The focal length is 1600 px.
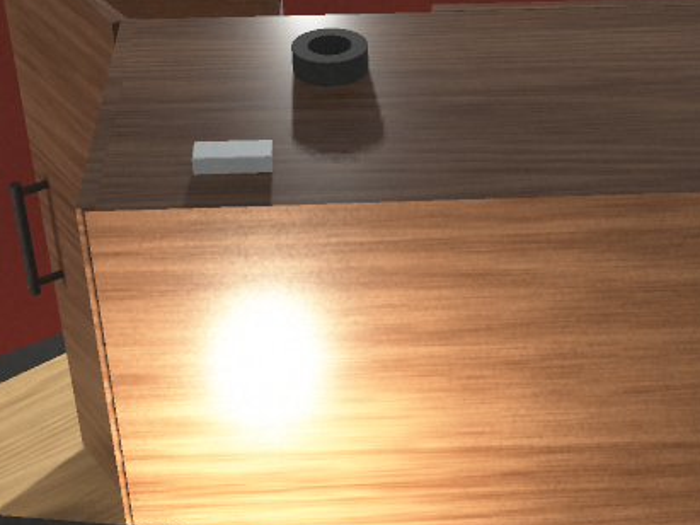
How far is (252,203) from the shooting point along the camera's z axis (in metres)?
1.02

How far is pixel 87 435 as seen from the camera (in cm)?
170.4

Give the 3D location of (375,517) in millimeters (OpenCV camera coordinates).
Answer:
(19, 187, 1171)

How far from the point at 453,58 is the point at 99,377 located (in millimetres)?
588

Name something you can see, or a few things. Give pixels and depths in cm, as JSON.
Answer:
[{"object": "block", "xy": [232, 157], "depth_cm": 104.5}]

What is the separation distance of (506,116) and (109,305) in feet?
0.98

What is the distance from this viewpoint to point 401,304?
1063 mm

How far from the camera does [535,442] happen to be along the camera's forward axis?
1.13 meters

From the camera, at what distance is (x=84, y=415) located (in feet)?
5.54

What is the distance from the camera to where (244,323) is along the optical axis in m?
1.07

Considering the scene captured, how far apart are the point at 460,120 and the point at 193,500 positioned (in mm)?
334

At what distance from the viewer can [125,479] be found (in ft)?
3.78

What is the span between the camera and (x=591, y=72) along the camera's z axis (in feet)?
3.79

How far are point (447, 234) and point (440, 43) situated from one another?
8.76 inches

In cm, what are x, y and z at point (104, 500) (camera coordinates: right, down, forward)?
(-25.2, 24.5, 166.5)
